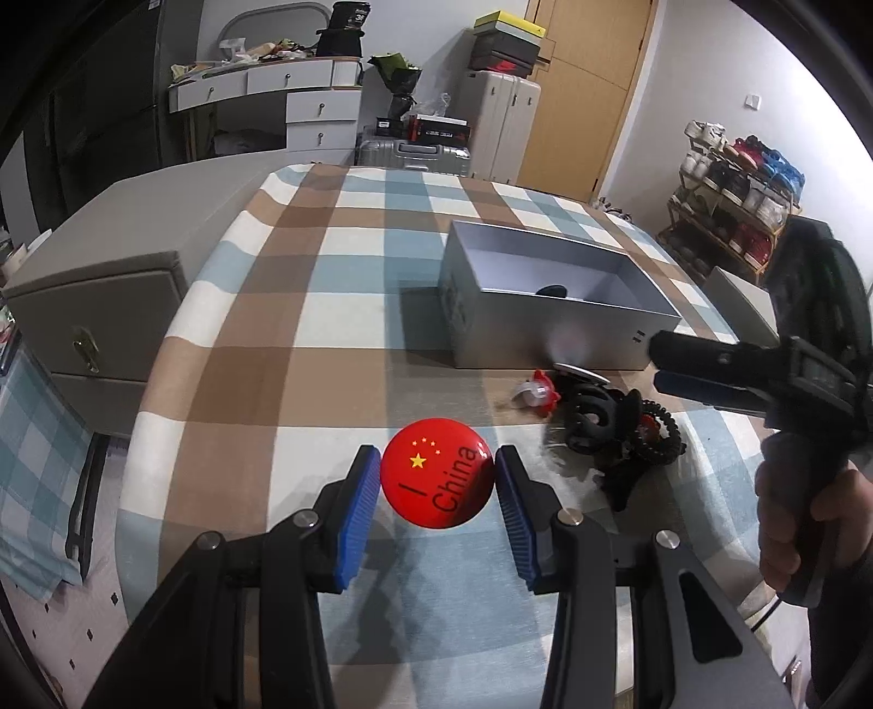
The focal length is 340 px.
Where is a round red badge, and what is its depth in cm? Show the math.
Pixel: (437, 466)
Edge pixels: (437, 418), (437, 528)
Size in pixels = 528 - 418 = 110 px
True size ≈ 4.1 cm
Depth = focal length · true size / size in pixels = 340 · 4.1 / 110 = 12.7 cm
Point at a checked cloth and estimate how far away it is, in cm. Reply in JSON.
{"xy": [307, 341], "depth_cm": 22.1}
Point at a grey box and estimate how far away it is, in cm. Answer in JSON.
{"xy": [501, 326], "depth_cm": 20.2}
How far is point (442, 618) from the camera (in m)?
0.124
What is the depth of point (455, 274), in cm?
22.9
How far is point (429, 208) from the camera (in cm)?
41.1
